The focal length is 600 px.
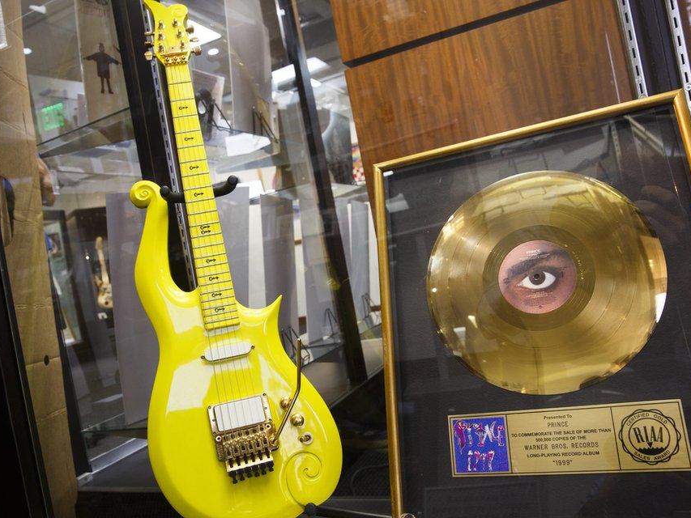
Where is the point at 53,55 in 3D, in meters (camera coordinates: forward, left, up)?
(1.50, 0.73, 0.51)

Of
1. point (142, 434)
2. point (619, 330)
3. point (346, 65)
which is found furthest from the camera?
point (142, 434)

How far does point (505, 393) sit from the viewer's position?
0.80 m

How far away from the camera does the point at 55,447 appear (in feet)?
4.33

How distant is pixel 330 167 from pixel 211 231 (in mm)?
410

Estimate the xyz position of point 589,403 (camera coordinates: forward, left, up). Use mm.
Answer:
(752, -311, -184)

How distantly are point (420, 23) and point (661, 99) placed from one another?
432 millimetres

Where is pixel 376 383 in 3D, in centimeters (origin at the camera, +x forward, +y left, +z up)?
(125, -7, -26)

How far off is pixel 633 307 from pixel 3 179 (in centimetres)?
125

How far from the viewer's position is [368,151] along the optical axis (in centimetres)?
106

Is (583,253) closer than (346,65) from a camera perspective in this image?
Yes

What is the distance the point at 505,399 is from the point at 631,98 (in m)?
0.48

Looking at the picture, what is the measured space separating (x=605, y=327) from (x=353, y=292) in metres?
0.62

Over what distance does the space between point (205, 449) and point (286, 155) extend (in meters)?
0.70

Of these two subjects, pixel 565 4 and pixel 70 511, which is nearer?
pixel 565 4

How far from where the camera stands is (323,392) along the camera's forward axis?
1213 millimetres

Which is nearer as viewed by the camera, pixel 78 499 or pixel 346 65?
pixel 346 65

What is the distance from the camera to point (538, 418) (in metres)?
0.77

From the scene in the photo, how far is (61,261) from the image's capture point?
1.58 metres

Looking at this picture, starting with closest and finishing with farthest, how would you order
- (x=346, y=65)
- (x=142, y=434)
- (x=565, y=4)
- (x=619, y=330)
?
(x=619, y=330) → (x=565, y=4) → (x=346, y=65) → (x=142, y=434)

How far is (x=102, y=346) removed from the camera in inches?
61.7

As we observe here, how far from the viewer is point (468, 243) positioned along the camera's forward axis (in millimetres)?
855

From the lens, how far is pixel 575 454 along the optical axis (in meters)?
0.74
